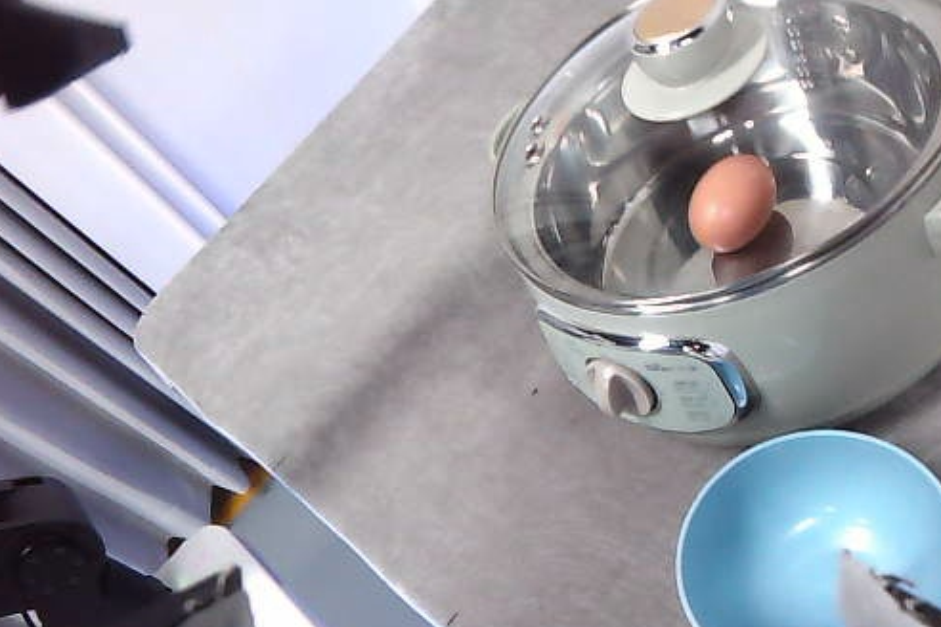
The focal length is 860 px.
Suppose the gripper picks items starting from the bottom of the frame and working up. Which of the lid or the brown egg at (x=733, y=197) does it pick first?
Answer:
the brown egg
After a quarter turn clockwise of the image, which of the brown egg at (x=733, y=197) or the lid lies closer to the left edge?
Answer:
the brown egg
If you faced the camera, which of your ears, left or right, would be farther from the lid?
Answer:
right
Does the left half of the photo contain less or more of the lid than the right half?
Answer:
less
